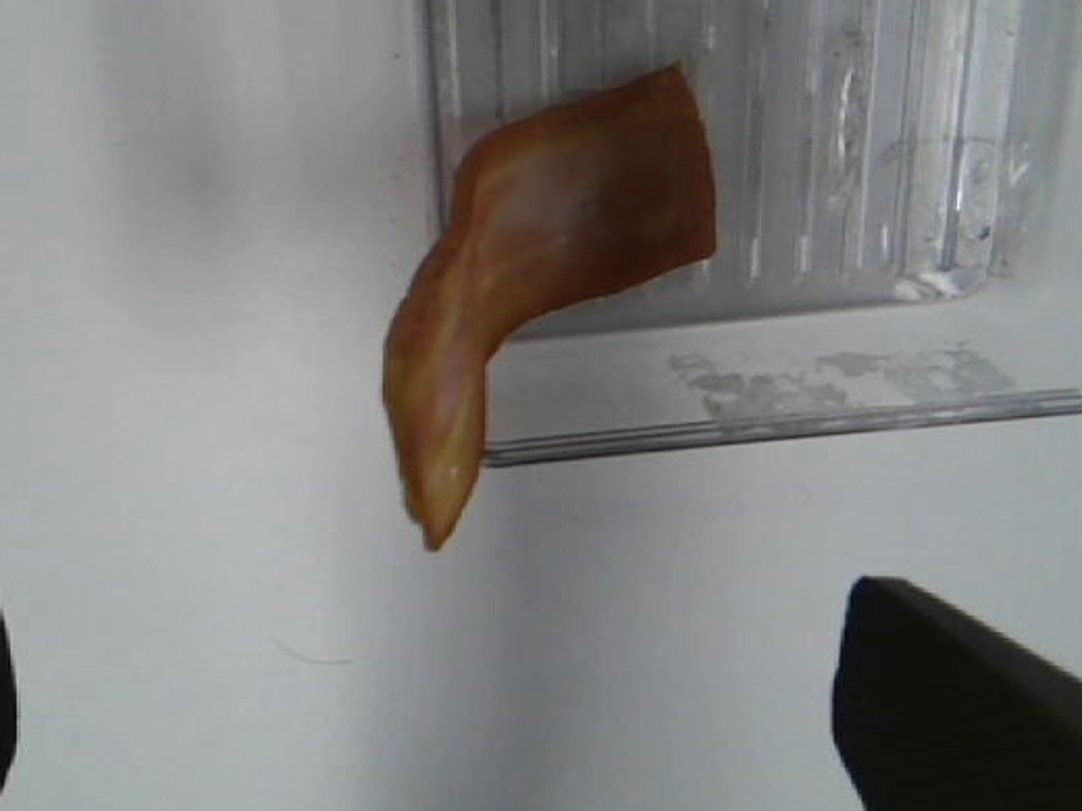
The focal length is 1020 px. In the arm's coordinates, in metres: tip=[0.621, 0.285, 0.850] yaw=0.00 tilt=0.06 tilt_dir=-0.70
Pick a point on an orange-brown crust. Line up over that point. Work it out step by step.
Orange-brown crust: at (583, 198)
Spot straight below the gripper: (409, 490)
Offset right in the image ≈ 0.040 m
Offset up in the image ≈ 0.028 m
Image right, in the arm's axes = (cos(yaw), sin(yaw)) = (cos(0.00), sin(0.00)) = (1.000, 0.000)
Image up, in the arm's axes = (-sin(yaw), cos(yaw)) = (0.000, 1.000)
Move = offset right × image right + offset up × image up = 0.040 × (1.000, 0.000) + 0.028 × (0.000, 1.000) = (0.040, 0.028) m
Goal = tip + move = (0.621, 0.285) + (0.040, 0.028) = (0.661, 0.313) m
Distance to move = √(0.040² + 0.028²) = 0.049 m
Lined up before the move (within 0.02 m)? 0.049 ≥ 0.02, so no
